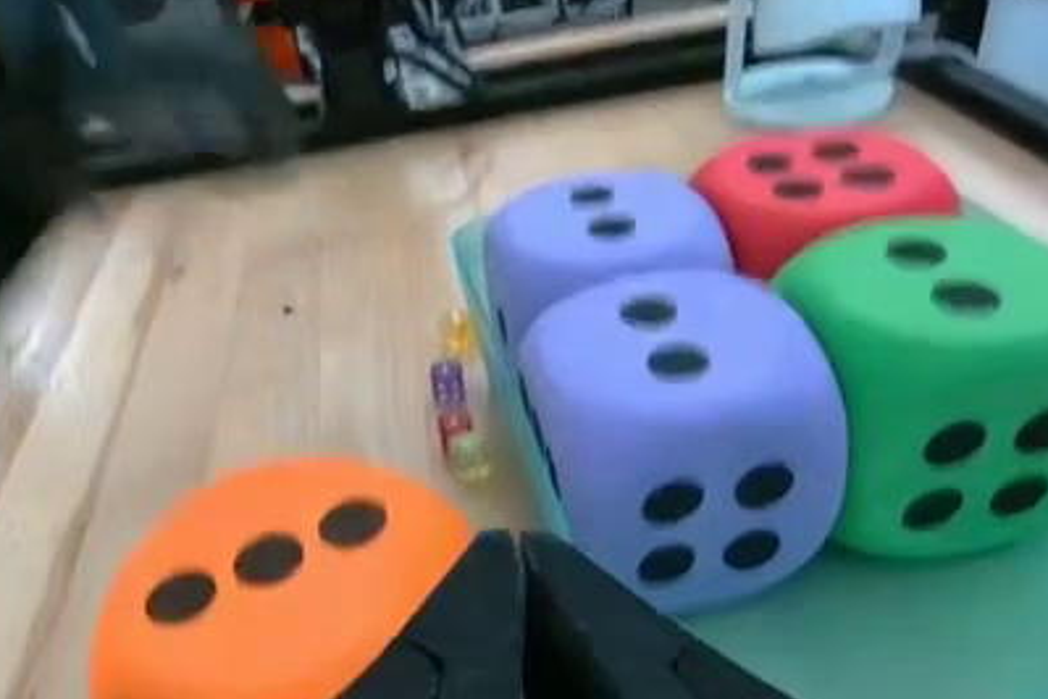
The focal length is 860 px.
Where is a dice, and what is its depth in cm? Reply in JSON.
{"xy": [789, 187], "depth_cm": 30.3}
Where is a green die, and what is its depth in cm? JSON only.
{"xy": [965, 324], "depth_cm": 22.5}
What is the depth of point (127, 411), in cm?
40.1
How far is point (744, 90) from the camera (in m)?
0.55
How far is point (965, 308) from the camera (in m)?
0.23
